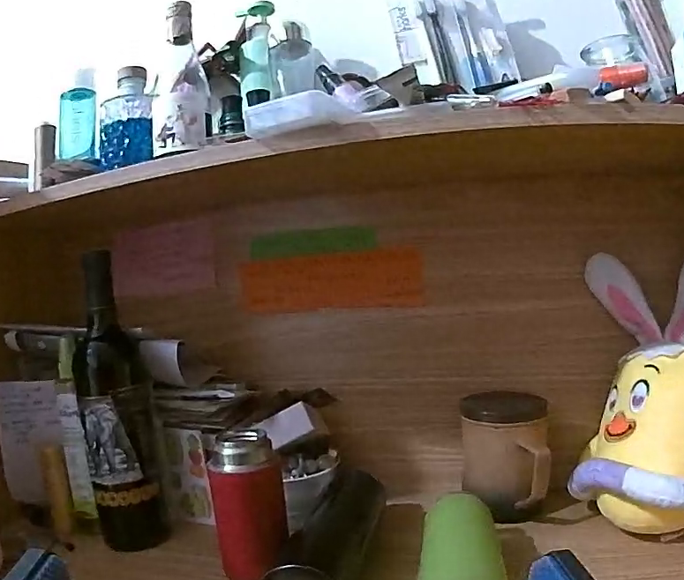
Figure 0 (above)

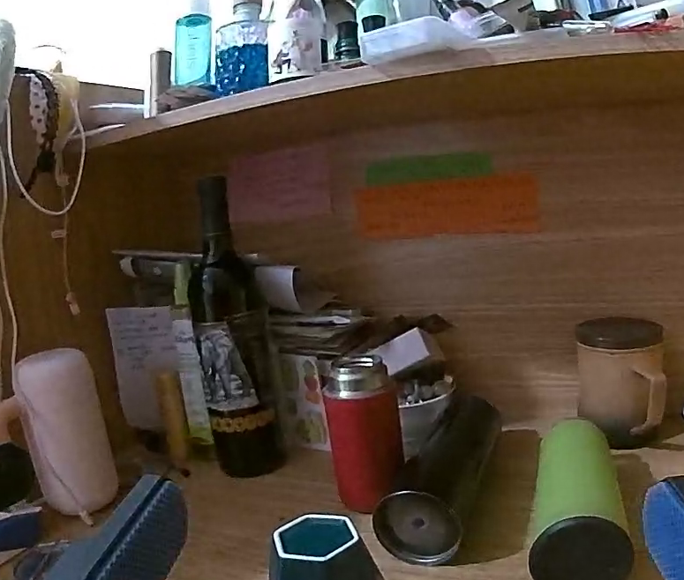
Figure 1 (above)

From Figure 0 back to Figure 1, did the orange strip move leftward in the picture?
no
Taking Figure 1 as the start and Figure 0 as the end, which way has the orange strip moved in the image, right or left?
left
